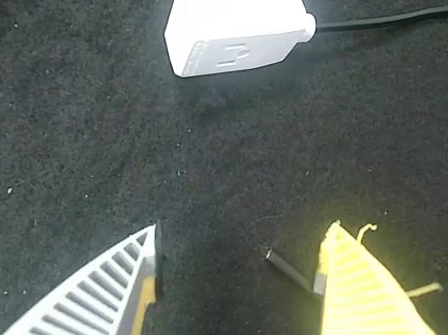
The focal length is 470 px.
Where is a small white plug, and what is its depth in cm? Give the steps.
Location: (224, 29)
Edge pixels: (164, 35), (313, 17)
Apparent size = sqrt((313 - 164)^2 + (35 - 17)^2) = 150 px
True size: about 5.9 cm
Distance from the camera = focal length * true size / apparent size = 470 * 5.9 / 150 = 18.5 cm
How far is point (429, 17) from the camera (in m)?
0.230
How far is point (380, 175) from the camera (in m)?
0.199
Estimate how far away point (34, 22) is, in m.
0.194
